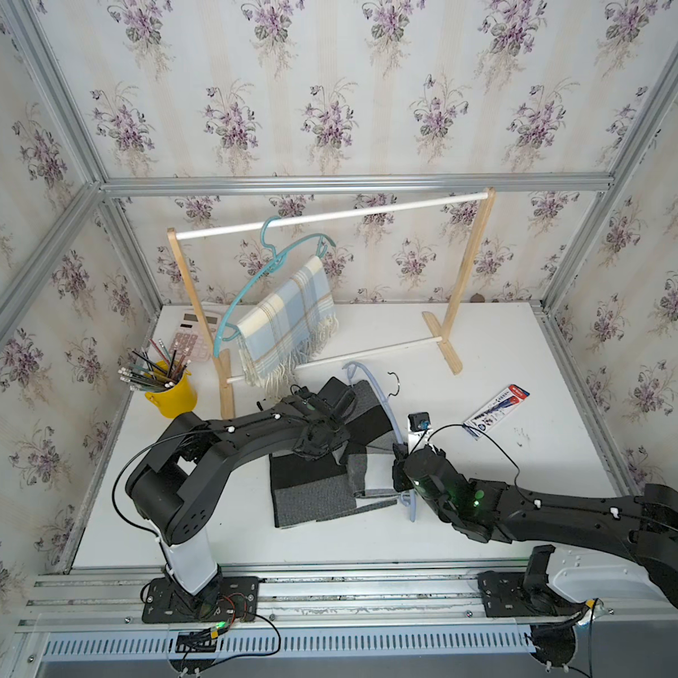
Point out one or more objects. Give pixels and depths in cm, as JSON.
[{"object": "blue cream plaid scarf", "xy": [292, 330], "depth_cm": 91.5}]
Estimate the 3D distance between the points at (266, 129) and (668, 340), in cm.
96.5
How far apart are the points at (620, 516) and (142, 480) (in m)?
0.556
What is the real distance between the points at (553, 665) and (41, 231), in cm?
121.0
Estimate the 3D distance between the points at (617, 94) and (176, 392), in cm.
112.3
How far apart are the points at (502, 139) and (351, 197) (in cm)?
36.3
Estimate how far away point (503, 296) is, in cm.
127.0
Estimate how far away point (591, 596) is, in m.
0.590
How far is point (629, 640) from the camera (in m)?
0.717
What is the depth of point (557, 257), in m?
1.159
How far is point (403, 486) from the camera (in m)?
0.756
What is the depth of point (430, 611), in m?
0.742
